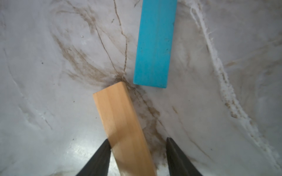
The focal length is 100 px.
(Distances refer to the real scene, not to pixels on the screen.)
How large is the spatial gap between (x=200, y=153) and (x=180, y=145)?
2.0 cm

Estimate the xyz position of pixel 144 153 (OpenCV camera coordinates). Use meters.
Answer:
(0.005, 0.049, 0.079)

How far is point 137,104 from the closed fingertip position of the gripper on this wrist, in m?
0.035

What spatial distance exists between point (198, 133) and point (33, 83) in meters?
0.177

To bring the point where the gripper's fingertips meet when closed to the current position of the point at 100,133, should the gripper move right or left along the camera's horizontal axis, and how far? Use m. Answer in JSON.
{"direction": "left", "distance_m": 0.040}

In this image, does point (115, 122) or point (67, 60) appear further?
point (67, 60)

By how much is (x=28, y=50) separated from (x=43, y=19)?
36 millimetres

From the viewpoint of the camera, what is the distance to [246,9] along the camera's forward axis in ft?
0.299

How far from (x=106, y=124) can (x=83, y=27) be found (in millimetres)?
94

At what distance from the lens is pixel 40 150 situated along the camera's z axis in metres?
0.107

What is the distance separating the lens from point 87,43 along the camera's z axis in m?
0.102

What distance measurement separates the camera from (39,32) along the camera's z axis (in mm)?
106

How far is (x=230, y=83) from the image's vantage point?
92mm

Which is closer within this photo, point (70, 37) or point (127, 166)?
point (127, 166)

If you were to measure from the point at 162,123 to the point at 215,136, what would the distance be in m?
0.051

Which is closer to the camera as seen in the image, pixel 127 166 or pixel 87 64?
pixel 127 166

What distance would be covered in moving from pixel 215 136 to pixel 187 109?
3.5 cm

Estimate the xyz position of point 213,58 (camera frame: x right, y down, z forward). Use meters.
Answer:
(0.071, -0.026, 0.093)

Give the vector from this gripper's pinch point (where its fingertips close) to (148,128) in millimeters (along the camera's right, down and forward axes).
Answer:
(9, -13, 3)

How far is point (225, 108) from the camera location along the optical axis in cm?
9.3

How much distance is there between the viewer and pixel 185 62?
0.314 feet

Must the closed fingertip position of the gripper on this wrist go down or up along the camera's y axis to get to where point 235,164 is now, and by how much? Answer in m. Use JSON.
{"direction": "down", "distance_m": 0.017}

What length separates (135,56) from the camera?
99 millimetres

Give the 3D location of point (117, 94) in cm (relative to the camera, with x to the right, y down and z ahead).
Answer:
(-1.9, 0.5, 8.4)

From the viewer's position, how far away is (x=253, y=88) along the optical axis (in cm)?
9.1
